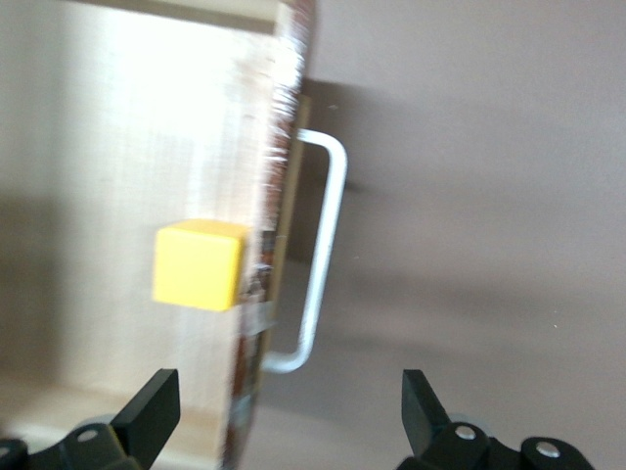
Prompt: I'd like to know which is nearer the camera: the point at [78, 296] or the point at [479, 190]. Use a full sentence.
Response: Of the point at [78, 296] and the point at [479, 190], the one in front from the camera's view is the point at [78, 296].

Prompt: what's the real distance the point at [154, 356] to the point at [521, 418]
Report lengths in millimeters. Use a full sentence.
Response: Measured in 3D, the distance from the point at [154, 356] to the point at [521, 418] is 378 millimeters.

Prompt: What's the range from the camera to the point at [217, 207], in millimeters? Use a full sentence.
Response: From the lens, the point at [217, 207] is about 285 millimeters away.

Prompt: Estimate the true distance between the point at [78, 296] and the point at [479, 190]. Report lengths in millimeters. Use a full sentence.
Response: A string stretched from the point at [78, 296] to the point at [479, 190] would measure 364 millimeters.

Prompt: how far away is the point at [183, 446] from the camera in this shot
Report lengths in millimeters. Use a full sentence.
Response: The estimated depth of the point at [183, 446] from the camera is 268 millimeters.

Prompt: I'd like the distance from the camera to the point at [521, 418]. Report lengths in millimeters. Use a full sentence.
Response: The z-distance from the camera to the point at [521, 418] is 403 millimeters.

